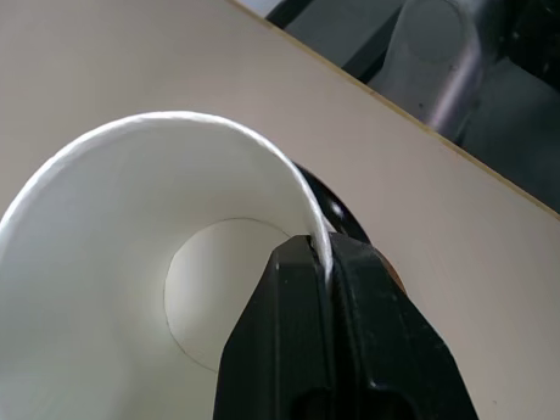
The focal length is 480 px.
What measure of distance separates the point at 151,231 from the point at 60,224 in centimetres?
3.5

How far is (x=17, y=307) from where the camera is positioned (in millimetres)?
98

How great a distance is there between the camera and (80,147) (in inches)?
3.67

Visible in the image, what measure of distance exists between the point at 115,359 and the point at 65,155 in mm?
59

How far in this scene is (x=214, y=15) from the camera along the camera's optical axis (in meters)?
0.318

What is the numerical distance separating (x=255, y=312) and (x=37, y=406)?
0.193 feet

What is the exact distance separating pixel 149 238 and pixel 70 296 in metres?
0.031

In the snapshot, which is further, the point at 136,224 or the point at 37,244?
the point at 136,224

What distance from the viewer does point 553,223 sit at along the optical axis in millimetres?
226

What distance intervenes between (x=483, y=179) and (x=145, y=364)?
0.185 m

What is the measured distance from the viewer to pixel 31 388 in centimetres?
9.6

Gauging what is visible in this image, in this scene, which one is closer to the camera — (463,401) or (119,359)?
(463,401)

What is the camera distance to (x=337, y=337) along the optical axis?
6.8 centimetres

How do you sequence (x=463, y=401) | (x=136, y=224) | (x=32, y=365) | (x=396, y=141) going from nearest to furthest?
(x=463, y=401) → (x=32, y=365) → (x=136, y=224) → (x=396, y=141)

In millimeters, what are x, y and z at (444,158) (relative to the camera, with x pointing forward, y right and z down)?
(249, 84, -26)

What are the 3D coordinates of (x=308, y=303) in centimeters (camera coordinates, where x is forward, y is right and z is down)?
(6.8, 0.4, 1.3)

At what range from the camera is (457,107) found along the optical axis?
437mm

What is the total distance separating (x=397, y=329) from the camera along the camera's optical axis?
0.065 metres

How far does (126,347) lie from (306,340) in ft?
0.277

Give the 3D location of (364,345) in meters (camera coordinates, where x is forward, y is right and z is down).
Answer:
(0.062, 0.011, 0.017)

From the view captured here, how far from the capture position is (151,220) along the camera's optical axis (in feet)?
0.440

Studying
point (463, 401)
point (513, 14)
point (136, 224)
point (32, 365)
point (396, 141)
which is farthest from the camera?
point (513, 14)

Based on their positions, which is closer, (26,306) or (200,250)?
(26,306)
